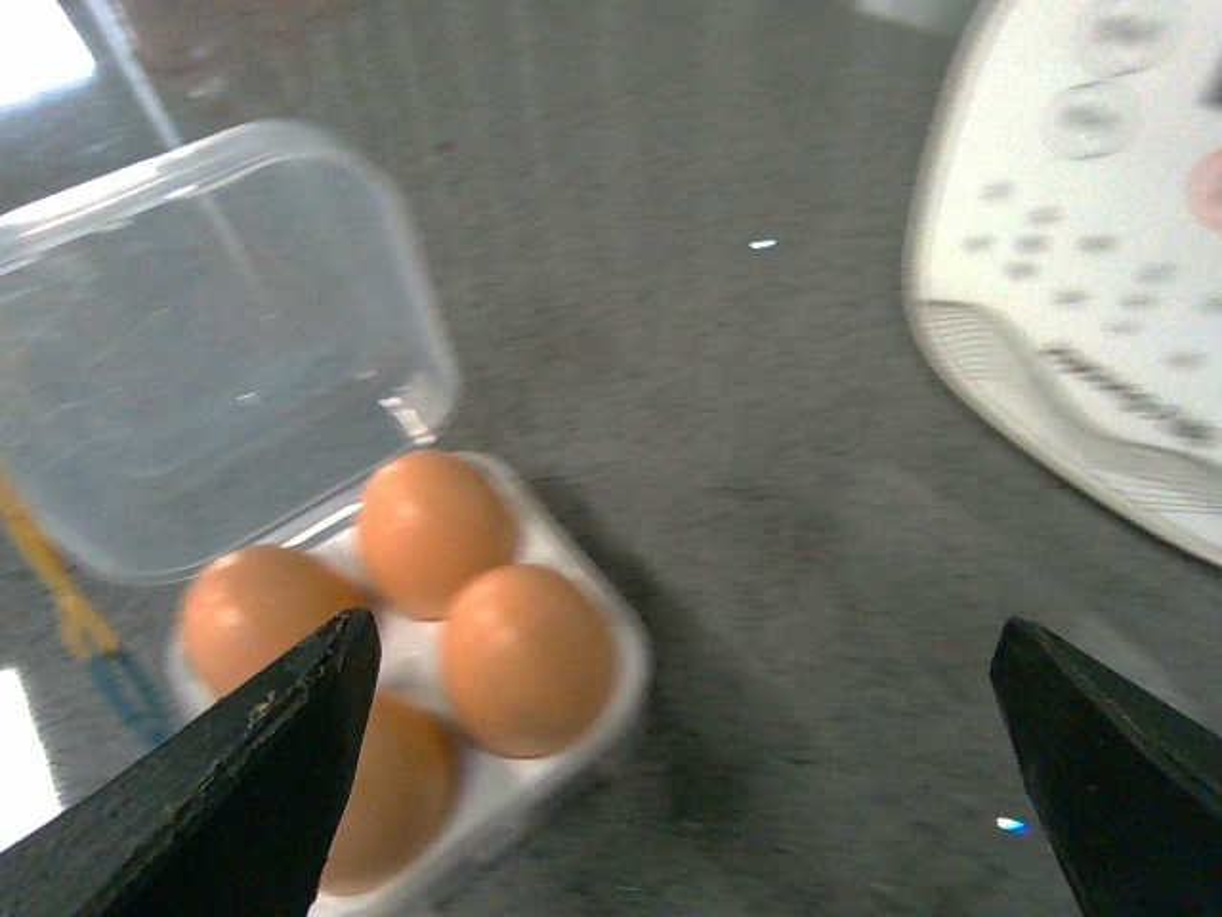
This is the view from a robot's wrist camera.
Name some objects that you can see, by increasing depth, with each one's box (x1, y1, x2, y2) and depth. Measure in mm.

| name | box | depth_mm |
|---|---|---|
| brown egg | [321, 692, 460, 896] | 159 |
| brown egg | [439, 565, 615, 758] | 168 |
| clear plastic egg carton | [168, 453, 651, 917] | 173 |
| brown egg | [179, 544, 370, 695] | 180 |
| white plastic device | [905, 0, 1222, 564] | 196 |
| brown egg | [357, 451, 517, 621] | 197 |

